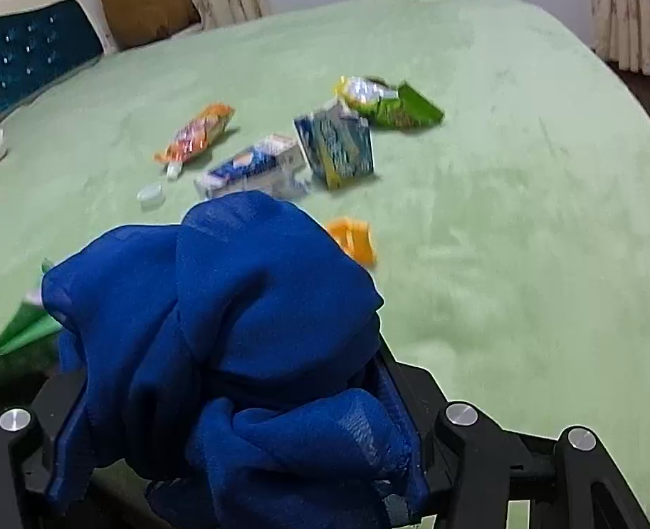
Operator: Where in the image can you see a green snack bag?
Robot: 386,104
